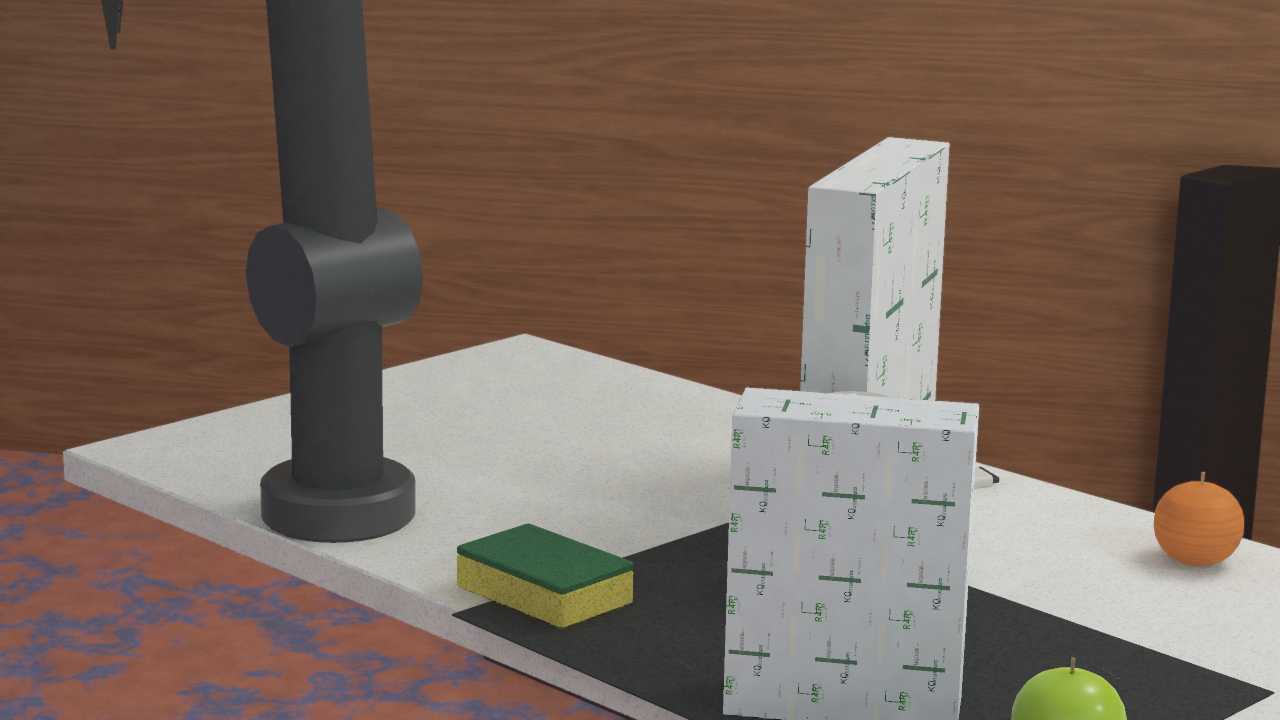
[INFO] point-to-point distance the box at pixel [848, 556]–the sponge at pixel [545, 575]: 1 foot
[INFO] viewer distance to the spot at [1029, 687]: 5 feet
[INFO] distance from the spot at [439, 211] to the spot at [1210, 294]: 5 feet
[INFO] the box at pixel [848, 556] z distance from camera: 5 feet
